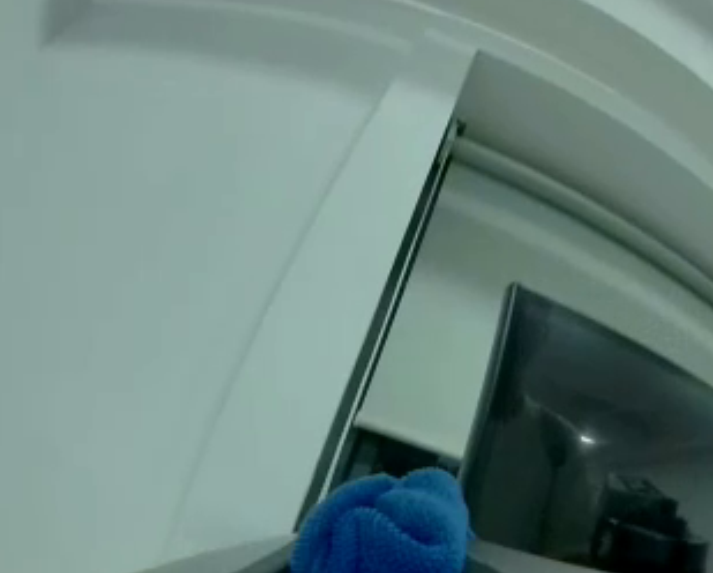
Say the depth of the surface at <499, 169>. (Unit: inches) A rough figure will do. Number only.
28
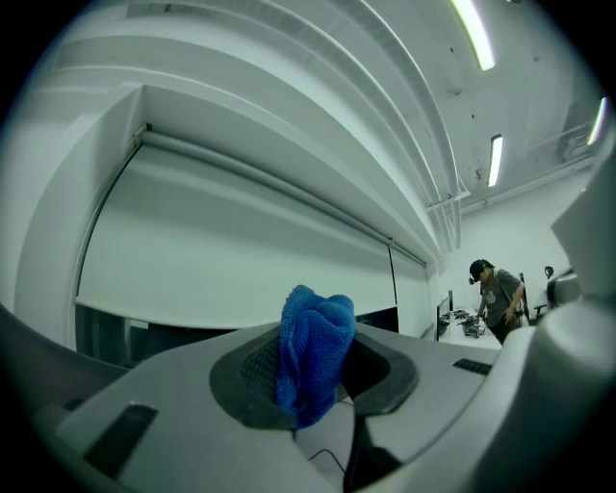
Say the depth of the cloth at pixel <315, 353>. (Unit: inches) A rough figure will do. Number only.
3
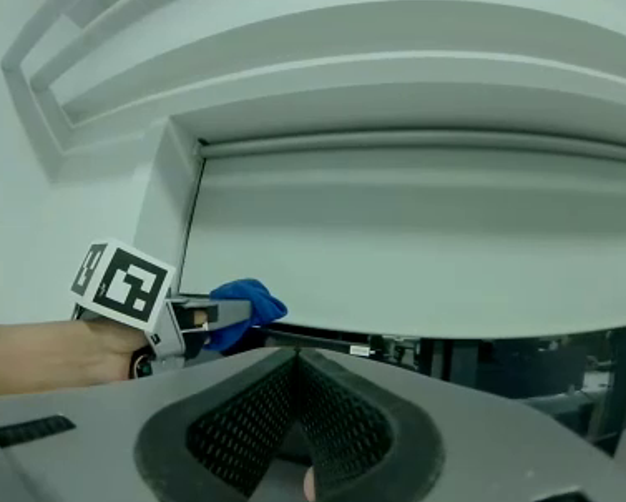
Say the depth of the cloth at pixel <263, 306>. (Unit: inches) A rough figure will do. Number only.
13
